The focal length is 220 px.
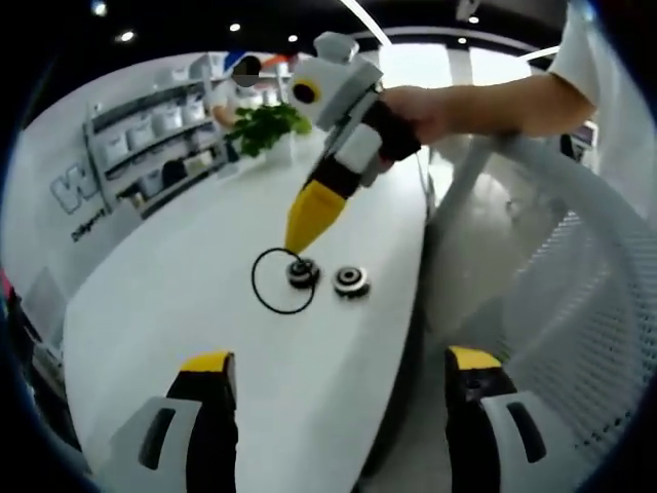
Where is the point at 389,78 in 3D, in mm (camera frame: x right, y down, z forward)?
(1201, -3850, 3606)

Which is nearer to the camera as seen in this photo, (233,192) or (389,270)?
(389,270)

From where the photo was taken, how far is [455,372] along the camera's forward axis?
75mm

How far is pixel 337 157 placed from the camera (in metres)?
0.130

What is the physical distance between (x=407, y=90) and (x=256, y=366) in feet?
0.985

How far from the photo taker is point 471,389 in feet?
0.193

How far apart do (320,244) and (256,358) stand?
19.8 centimetres

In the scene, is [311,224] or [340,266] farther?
[340,266]

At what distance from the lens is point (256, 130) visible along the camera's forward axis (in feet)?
2.383

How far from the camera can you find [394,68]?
3398 millimetres

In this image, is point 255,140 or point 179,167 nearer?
point 255,140

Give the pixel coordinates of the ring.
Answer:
(282,280)

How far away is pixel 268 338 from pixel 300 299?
63 millimetres

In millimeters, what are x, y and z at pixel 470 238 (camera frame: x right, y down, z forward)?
(175, -17, 244)

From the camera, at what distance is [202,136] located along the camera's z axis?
2.153m

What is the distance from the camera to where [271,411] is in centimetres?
15.3

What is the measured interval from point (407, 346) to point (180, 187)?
276.2cm

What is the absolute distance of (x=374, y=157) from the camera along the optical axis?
0.149 meters
